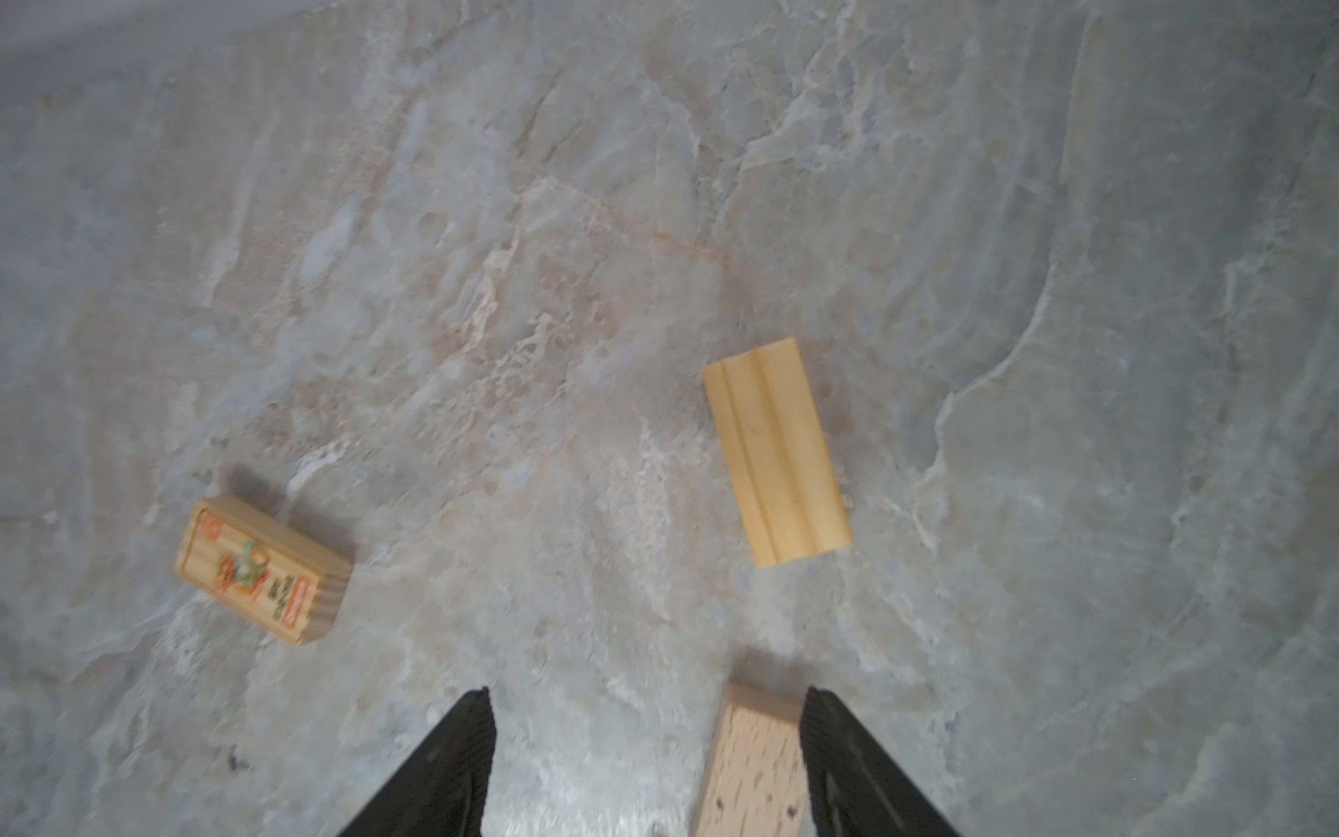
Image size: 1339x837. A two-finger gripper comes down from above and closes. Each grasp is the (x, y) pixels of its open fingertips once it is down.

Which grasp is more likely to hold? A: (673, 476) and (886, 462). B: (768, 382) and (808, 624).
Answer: A

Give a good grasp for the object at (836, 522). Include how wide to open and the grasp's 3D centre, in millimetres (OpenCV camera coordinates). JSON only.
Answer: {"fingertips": [[695, 476], [853, 425]], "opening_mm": 52, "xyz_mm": [41, 0, 152]}

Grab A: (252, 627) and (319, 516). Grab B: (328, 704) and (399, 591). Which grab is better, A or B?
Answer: A

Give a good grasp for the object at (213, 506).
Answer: [[252, 629], [297, 500]]

